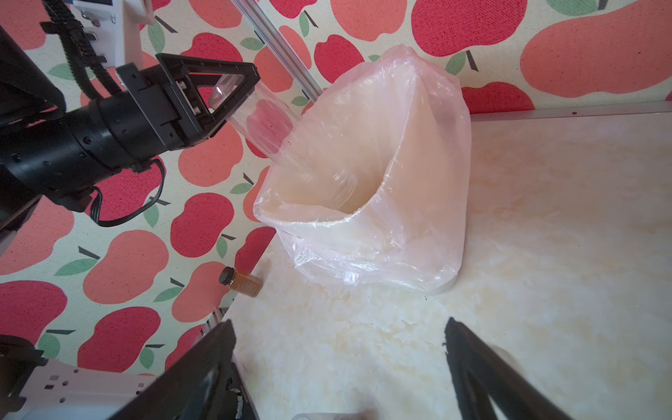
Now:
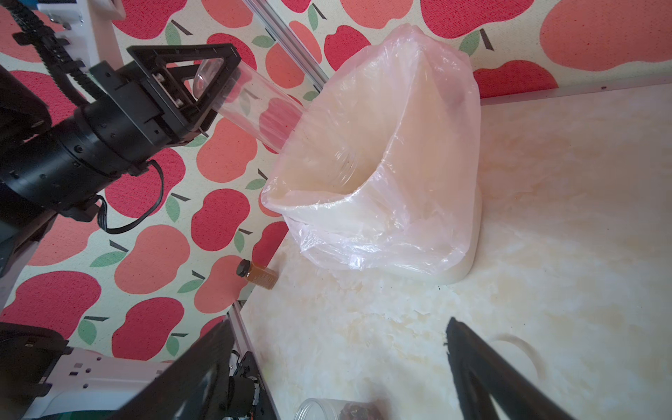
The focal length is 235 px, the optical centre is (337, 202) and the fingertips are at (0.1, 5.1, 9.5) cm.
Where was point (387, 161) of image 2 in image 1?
[387, 184]
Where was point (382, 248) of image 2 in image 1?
[379, 267]
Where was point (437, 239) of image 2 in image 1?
[431, 258]
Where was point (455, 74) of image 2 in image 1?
[449, 98]
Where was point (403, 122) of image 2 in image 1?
[401, 146]
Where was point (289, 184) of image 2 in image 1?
[282, 196]
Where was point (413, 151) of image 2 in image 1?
[411, 174]
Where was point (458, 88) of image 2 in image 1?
[451, 112]
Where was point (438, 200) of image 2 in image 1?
[432, 219]
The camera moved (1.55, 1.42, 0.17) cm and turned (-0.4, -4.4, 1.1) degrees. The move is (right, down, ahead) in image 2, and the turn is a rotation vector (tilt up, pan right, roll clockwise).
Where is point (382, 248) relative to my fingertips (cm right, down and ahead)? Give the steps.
In image 1: (379, 267)
Lens distortion: small
Corrected for the turn = (379, 267) rotated by (0.4, 4.4, -1.1) degrees = (399, 265)
Parallax in x = 399 - 382 = 17 px
Pixels from centre = 399 - 337 = 62 px
Depth = (focal length × move right - pixels from centre × move ahead) / parallax = (235 × 1.55 - 62 × 0.17) / 17 = (364.25 - 10.54) / 17 = 353.71 / 17 = 20.8 cm
Right of the camera ≈ 3.9 cm
Down from the camera ≈ 3.8 cm
From the fingertips = (right, down, depth) - fingertips = (3.9, 3.8, 20.8) - (0.1, 5.1, 9.5) = (3.8, -1.3, 11.3) cm
Is that point where the fingertips would close? no
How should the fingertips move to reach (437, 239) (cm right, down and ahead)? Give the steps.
In image 1: (431, 258)
Lens distortion: small
Corrected for the turn = (431, 258) rotated by (0.4, 4.4, -1.1) degrees = (454, 256)
Parallax in x = 454 - 437 = 17 px
Pixels from centre = 454 - 337 = 117 px
Depth = (focal length × move right - pixels from centre × move ahead) / parallax = (235 × 1.55 - 117 × 0.17) / 17 = (364.25 - 19.89) / 17 = 344.36 / 17 = 20.3 cm
Right of the camera ≈ 8.6 cm
Down from the camera ≈ 2.9 cm
From the fingertips = (right, down, depth) - fingertips = (8.6, 2.9, 20.3) - (0.1, 5.1, 9.5) = (8.5, -2.2, 10.8) cm
Is that point where the fingertips would close? no
